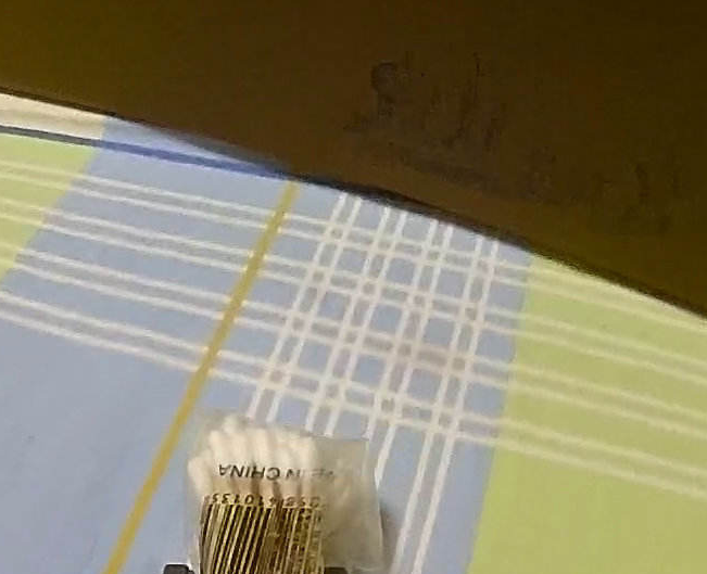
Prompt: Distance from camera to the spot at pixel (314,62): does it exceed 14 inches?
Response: nope

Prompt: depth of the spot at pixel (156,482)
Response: about 0.181 meters

